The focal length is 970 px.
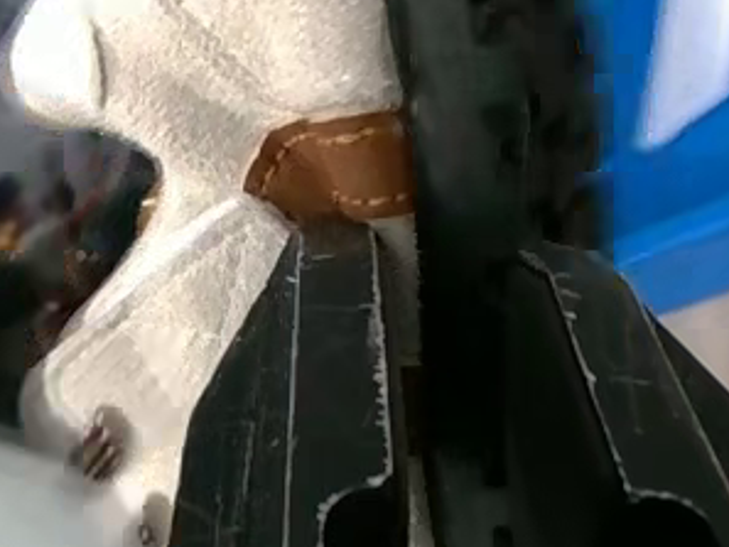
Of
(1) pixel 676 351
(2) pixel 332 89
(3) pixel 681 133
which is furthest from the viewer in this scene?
(3) pixel 681 133

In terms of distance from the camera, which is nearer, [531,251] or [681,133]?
[531,251]

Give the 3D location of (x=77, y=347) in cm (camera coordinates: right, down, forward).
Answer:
(-3.8, 1.0, 12.8)

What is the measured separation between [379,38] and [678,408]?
0.051 metres

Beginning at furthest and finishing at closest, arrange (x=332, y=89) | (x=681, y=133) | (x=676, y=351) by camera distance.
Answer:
1. (x=681, y=133)
2. (x=332, y=89)
3. (x=676, y=351)

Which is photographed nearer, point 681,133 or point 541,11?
point 541,11

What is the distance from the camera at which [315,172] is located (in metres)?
0.104

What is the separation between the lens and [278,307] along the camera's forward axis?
3.20 inches

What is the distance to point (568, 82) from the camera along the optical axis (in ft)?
0.348

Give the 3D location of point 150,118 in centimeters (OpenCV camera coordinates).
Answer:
(-2.5, -1.8, 11.2)

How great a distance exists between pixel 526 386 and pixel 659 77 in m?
0.375

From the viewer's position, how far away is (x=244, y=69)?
103 millimetres

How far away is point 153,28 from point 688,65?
0.338 m

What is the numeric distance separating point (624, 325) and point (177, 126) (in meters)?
0.057

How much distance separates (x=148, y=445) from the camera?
0.128 metres

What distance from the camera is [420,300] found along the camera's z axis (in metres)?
0.099

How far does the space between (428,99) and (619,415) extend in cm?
4.2

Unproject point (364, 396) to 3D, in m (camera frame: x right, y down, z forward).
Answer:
(0.000, 0.008, 0.068)

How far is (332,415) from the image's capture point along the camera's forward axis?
0.066m

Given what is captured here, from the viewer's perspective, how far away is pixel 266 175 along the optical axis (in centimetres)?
10.8

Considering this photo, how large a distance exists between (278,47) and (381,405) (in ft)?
0.161

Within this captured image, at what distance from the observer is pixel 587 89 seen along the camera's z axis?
0.109 metres

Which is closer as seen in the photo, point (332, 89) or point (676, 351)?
point (676, 351)
